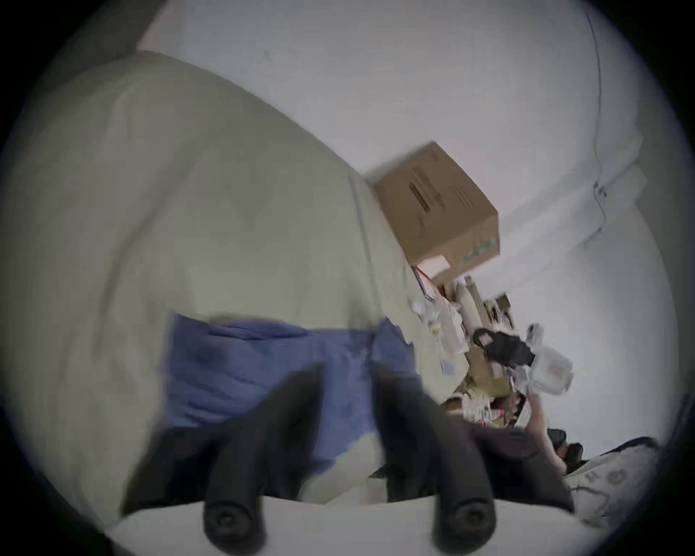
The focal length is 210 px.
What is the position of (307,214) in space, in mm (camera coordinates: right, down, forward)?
(-92, -147, 445)

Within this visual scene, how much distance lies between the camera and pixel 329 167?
760 mm

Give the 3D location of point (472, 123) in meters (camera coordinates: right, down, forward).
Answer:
(0.767, -0.954, 0.868)

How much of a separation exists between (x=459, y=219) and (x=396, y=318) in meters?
0.622

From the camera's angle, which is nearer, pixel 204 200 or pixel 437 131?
pixel 204 200

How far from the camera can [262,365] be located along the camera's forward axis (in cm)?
20.1

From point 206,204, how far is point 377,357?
0.392 m

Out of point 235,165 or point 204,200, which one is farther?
point 235,165

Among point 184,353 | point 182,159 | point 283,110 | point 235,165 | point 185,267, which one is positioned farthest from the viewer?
point 283,110

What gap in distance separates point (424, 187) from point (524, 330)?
3068 millimetres

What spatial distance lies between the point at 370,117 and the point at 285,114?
413 mm

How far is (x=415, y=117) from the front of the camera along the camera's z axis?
2.759 ft

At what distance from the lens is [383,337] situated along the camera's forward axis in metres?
0.413

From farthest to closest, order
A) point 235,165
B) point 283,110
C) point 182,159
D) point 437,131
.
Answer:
1. point 437,131
2. point 283,110
3. point 235,165
4. point 182,159

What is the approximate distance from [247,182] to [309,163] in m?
0.352

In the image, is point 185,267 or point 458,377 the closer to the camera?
point 185,267

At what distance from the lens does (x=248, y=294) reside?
0.792 feet

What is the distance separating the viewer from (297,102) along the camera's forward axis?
0.678m

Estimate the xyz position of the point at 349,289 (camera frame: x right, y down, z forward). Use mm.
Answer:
(3, 21, 431)

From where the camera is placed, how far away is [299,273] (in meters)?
0.335

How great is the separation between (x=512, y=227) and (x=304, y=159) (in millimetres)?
2400

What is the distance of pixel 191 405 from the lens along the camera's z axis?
0.124m

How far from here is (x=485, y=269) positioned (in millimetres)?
2322
